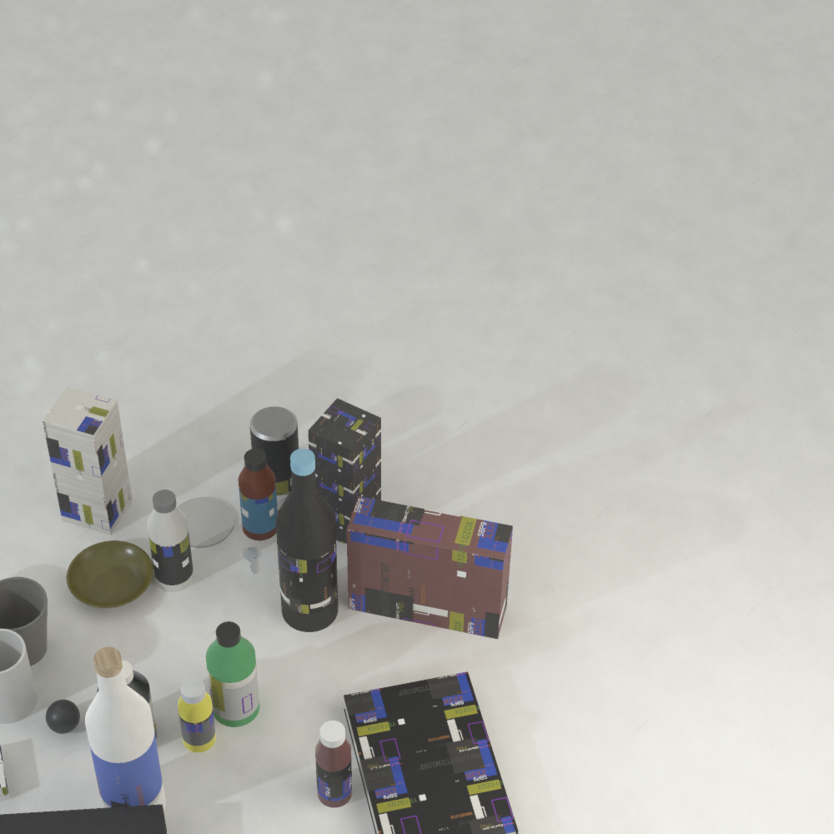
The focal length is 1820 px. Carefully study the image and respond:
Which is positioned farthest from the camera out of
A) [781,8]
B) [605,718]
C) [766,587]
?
[781,8]

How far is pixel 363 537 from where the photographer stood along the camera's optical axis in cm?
232.1

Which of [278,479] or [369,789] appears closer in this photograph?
[369,789]

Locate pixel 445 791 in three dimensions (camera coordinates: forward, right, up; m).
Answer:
(2.207, 0.035, -0.454)

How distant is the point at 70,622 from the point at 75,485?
0.615 feet

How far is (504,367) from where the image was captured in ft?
9.06

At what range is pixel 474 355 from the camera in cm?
277.9

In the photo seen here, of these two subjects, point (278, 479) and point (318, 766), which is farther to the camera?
point (278, 479)

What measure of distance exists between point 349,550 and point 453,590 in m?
0.14

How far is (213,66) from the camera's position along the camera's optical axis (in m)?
3.29

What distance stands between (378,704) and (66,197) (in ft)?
3.83

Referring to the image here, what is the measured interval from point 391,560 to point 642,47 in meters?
1.41

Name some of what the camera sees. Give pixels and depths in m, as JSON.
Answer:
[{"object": "cup", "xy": [25, 614], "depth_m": 2.383}]

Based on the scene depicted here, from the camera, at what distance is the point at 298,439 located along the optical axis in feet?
8.71

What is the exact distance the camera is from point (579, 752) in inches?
89.93

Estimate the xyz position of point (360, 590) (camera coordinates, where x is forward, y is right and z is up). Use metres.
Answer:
(2.400, -0.074, -0.229)

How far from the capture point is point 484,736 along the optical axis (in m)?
2.26

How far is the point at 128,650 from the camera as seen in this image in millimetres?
2385
